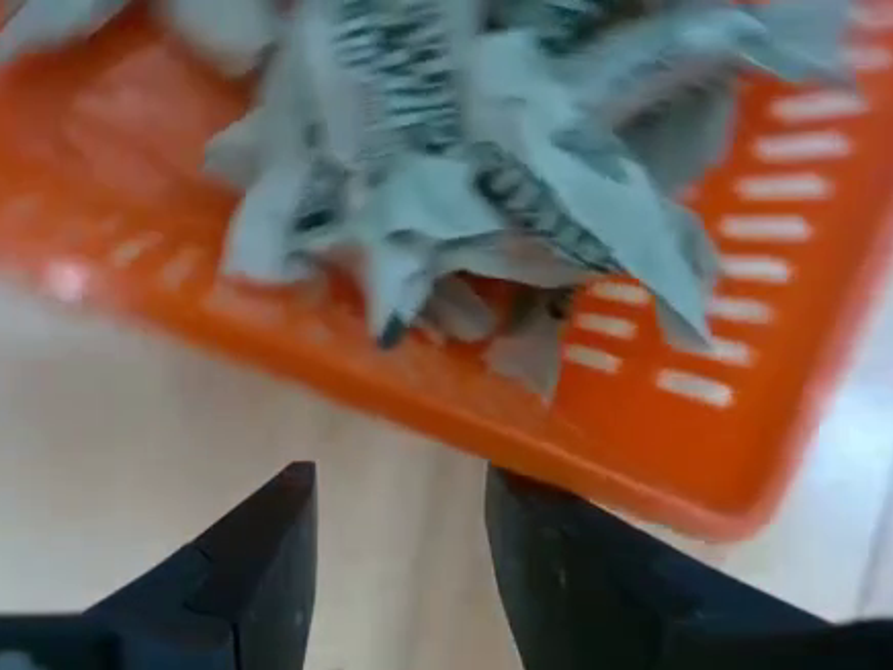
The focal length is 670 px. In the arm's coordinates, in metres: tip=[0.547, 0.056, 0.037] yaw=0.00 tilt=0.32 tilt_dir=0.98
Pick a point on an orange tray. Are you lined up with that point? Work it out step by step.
Orange tray: at (713, 443)
Spot straight below the gripper: (369, 453)
Offset right in the image ~ 0.043 m
Offset up in the image ~ 0.010 m
Image right, in the arm's axes = (cos(yaw), sin(yaw)) = (cos(0.00), sin(0.00)) = (1.000, 0.000)
Image up, in the arm's axes = (-sin(yaw), cos(yaw)) = (0.000, 1.000)
Move = offset right * image right + offset up * image up = 0.043 * (1.000, 0.000) + 0.010 * (0.000, 1.000) = (0.043, 0.010) m
New position = tip + move = (0.547, 0.056) + (0.043, 0.010) = (0.590, 0.066) m
Distance to move = sqrt(0.043**2 + 0.010**2) = 0.044 m
Lined up (within 0.02 m)? 0.044 >= 0.02, so no
